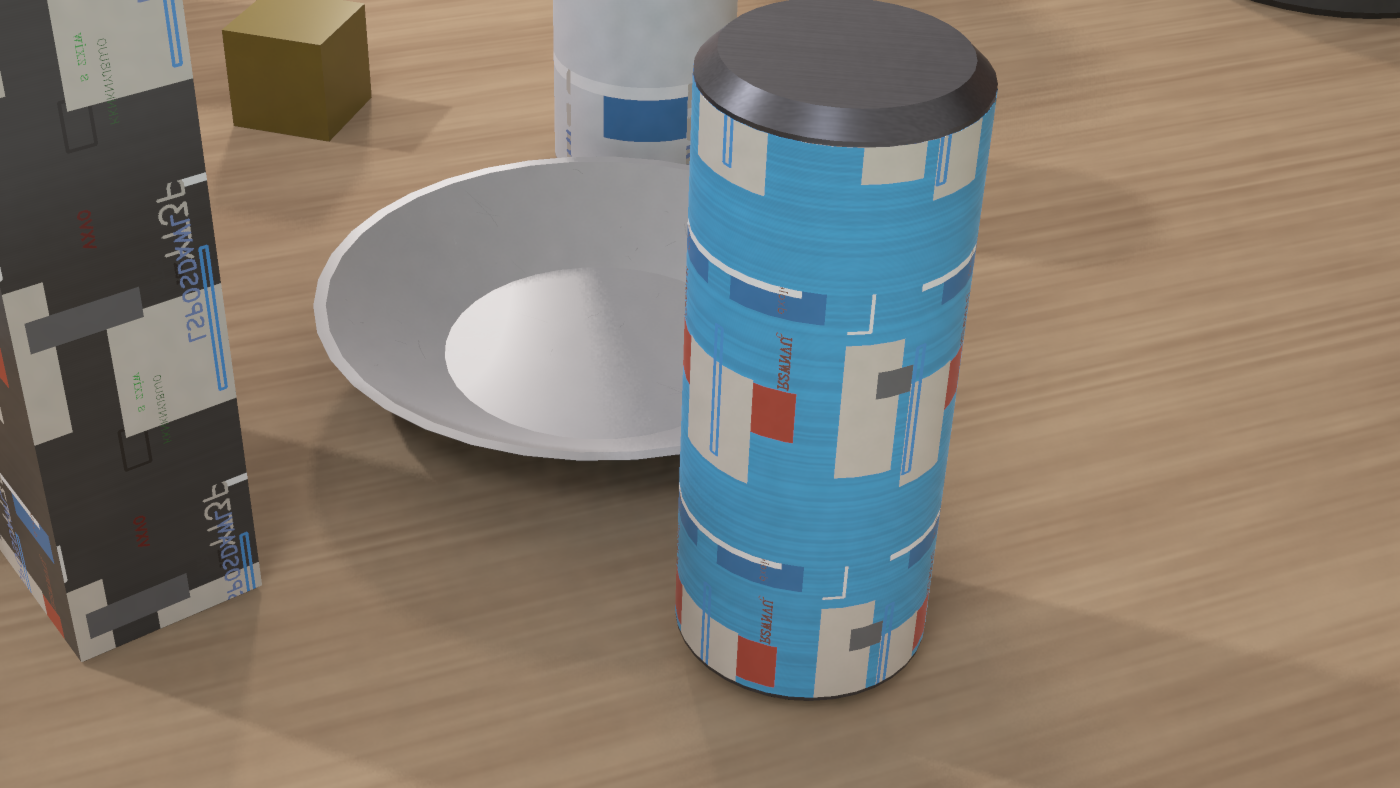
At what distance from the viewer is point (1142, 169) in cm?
57.6

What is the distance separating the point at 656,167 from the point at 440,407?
0.12 m

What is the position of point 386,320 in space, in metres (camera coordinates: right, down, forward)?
(-0.079, -0.018, 0.470)

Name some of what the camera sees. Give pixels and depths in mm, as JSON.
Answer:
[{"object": "cube", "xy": [298, 66], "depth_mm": 561}, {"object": "plate", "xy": [522, 307], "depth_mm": 493}]

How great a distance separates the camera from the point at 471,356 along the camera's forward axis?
47.3cm

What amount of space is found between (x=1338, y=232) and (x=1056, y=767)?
244 millimetres

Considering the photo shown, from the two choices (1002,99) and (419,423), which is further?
(1002,99)

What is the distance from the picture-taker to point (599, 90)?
1.735 ft

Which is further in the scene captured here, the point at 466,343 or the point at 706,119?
the point at 466,343

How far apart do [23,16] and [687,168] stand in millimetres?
238

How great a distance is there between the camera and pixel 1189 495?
443 millimetres

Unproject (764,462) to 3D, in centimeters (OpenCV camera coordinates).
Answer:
(1.2, 1.3, 34.5)

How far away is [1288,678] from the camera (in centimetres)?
39.3

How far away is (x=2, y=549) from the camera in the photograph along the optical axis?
16.12 inches

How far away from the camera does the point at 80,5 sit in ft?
1.04

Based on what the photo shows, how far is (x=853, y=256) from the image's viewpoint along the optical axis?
12.47 inches

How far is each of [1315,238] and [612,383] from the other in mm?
220
